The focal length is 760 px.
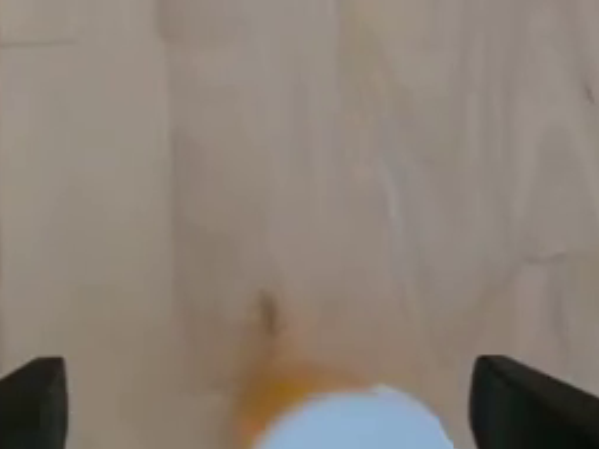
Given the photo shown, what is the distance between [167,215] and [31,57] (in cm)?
5.7

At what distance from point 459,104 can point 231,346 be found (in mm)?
91

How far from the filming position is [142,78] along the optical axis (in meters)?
0.205

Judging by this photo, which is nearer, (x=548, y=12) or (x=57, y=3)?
(x=57, y=3)

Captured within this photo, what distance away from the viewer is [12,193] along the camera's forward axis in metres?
0.198

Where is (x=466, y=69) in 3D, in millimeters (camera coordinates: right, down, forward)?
(45, -42, 219)

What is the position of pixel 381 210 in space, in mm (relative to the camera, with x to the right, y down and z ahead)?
(21, -4, 214)

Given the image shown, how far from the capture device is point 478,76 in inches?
8.65

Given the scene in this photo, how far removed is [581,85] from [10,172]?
0.521 feet

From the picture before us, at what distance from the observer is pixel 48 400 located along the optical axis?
0.090 meters

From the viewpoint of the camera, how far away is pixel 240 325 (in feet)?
0.675

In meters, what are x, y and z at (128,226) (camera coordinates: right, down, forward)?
(-0.047, 0.001, 0.202)

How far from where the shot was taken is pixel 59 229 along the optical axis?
0.199m

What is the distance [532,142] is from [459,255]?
37 mm

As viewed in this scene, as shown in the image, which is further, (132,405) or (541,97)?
(541,97)

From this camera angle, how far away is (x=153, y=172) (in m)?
0.204

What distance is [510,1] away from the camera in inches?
8.75

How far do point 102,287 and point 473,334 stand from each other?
0.335 ft

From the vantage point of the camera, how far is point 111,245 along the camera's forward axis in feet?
0.660

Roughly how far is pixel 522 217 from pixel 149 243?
10.3 cm
